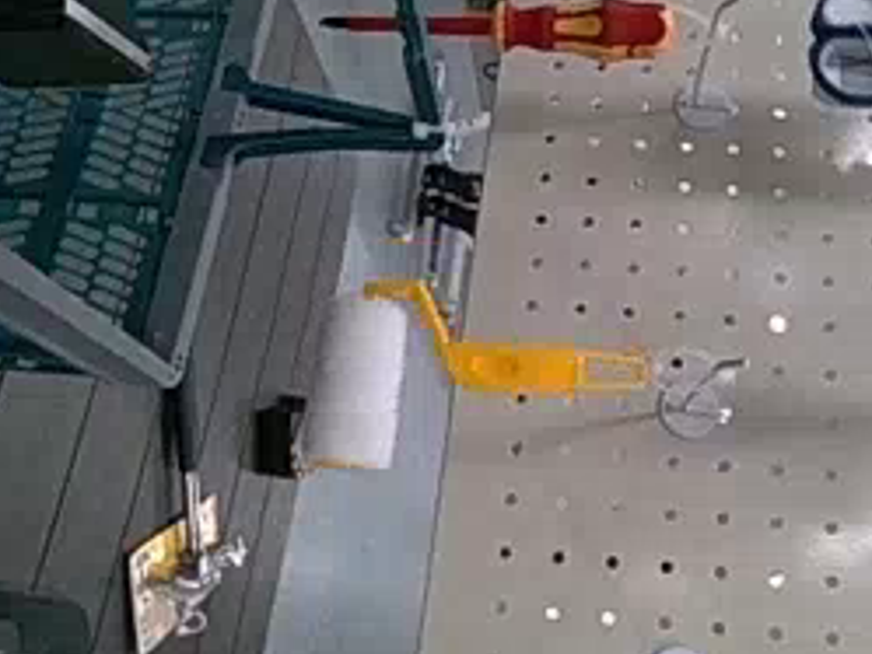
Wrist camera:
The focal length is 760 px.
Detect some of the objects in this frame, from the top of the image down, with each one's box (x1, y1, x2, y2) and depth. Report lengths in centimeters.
1. yellow paint roller: [364, 280, 651, 395], 35.4 cm
2. white pegboard hook: [658, 353, 746, 441], 42.9 cm
3. black handled metal tool: [158, 378, 245, 637], 68.8 cm

